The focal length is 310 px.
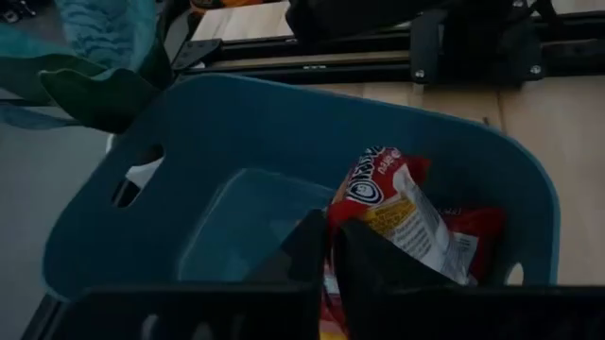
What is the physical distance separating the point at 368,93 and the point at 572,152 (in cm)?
20.0

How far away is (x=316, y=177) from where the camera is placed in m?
0.292

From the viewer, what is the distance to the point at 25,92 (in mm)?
195

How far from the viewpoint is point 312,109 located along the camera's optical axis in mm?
224

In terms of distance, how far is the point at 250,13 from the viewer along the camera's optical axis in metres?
0.484

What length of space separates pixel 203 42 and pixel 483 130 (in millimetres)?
403

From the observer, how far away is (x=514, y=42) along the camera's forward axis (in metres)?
0.314

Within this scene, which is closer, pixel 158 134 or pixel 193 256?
pixel 158 134

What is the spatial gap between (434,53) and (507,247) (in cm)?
23.5

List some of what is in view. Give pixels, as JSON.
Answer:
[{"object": "red-and-white Maruchan noodle packet", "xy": [397, 204]}]

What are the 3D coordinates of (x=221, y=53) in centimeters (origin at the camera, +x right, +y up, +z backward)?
(-11.9, 17.1, -43.4)

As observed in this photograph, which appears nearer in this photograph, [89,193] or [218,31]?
[89,193]

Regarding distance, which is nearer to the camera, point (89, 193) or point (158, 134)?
point (89, 193)

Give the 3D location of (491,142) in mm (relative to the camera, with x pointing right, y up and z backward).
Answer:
(104, 17, -170)

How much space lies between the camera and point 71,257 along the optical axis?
0.637ft

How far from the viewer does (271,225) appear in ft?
0.953

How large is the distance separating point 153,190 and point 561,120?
1.236ft

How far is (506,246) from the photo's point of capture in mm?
177
